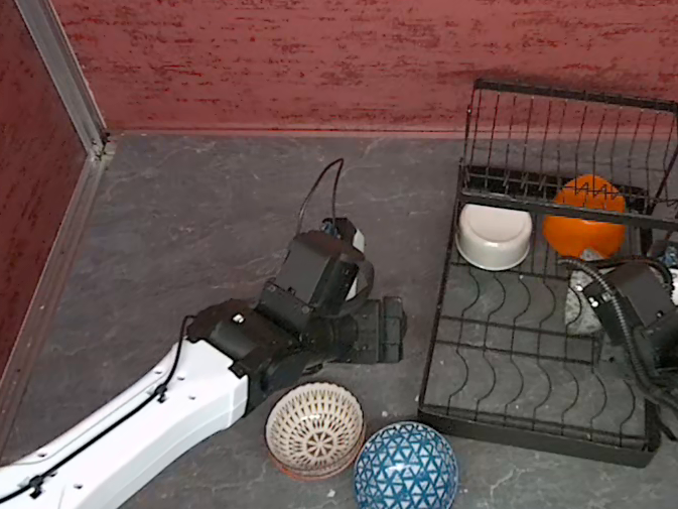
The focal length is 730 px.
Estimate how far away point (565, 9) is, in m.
1.07
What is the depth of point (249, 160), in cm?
120.5
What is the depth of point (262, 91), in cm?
120.3
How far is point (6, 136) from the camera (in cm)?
101.3
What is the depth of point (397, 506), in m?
0.82
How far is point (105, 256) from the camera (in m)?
1.08
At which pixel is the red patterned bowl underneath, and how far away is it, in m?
(297, 472), 0.818 m
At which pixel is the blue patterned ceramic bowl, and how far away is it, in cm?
(406, 476), 84.3 cm
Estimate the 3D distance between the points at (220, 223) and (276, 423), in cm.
37.3
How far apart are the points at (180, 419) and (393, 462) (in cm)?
39.7
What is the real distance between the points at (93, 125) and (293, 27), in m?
0.41
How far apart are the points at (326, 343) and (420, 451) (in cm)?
25.1
